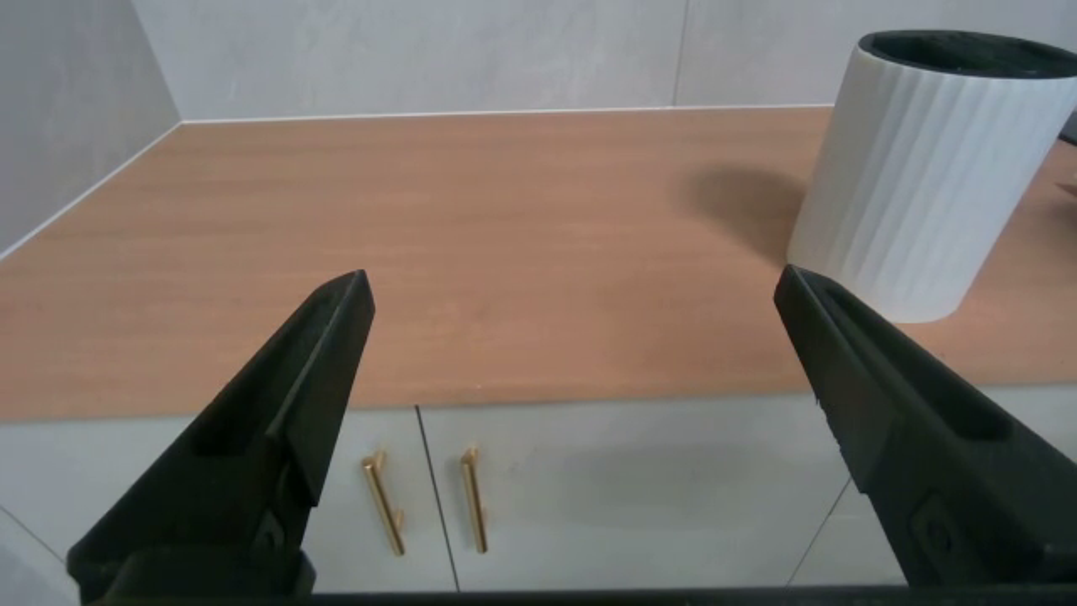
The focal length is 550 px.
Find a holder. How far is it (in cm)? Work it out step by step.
Location: (926, 169)
Endpoints: (836, 103), (1016, 206)
Size in the image = sqrt((1016 - 836)^2 + (206 - 103)^2) = 207 px
Actual size ≈ 14.7 cm
Distance = focal length * actual size / size in the image = 550 * 14.7 / 207 = 39.1 cm
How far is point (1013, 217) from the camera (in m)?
0.607
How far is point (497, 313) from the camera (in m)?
0.460
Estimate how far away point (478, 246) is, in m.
0.548
